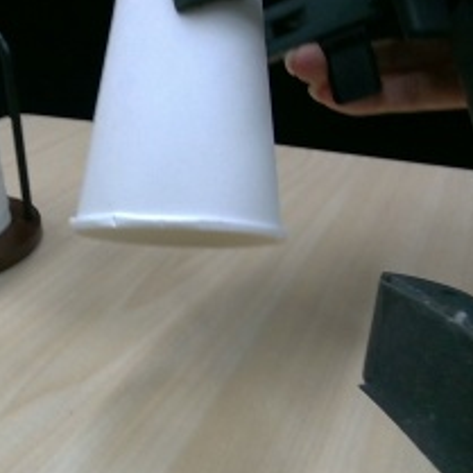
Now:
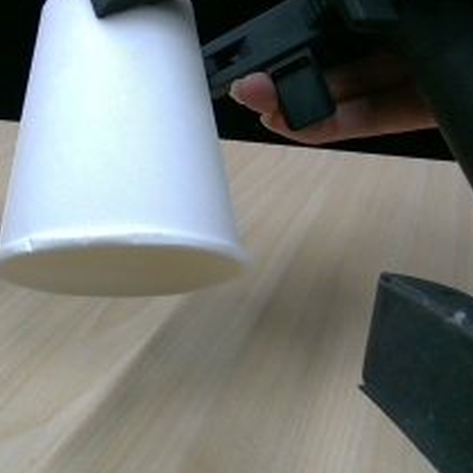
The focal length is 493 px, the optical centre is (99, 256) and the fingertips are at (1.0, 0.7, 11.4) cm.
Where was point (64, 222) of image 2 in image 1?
[141, 204]
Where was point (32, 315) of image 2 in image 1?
[70, 292]
